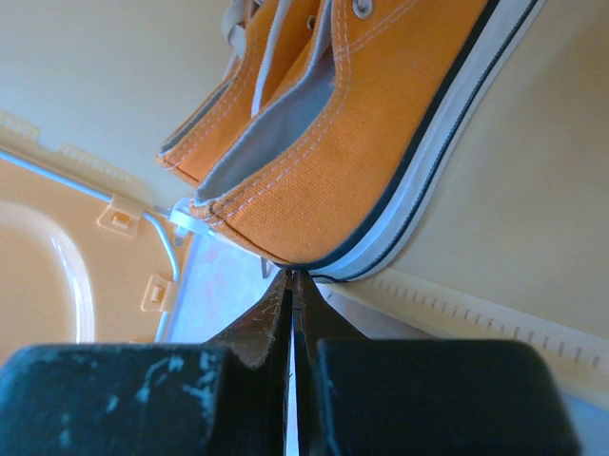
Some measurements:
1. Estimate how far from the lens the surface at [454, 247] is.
roughly 0.134 metres
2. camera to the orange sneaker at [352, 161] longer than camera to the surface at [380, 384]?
yep
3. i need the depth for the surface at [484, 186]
roughly 0.134 metres
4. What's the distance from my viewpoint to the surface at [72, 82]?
roughly 0.303 metres
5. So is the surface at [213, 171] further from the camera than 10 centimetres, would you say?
yep
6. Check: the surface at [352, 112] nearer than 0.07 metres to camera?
nope
